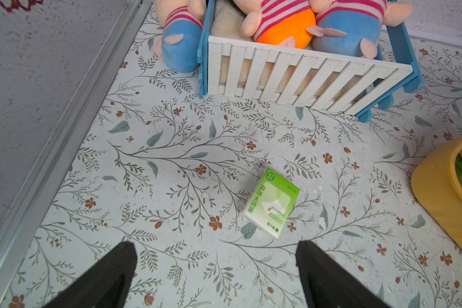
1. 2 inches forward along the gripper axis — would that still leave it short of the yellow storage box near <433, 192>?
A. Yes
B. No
A
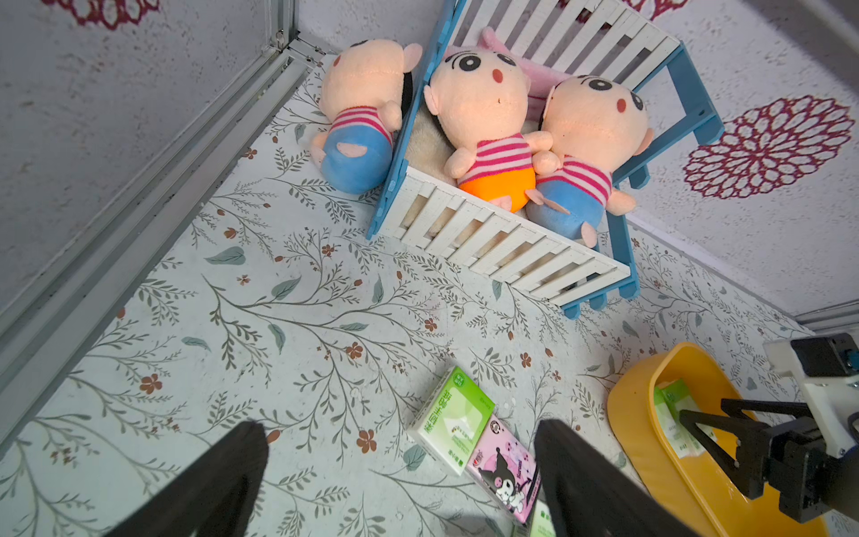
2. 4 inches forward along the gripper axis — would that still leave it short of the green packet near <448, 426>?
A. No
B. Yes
B
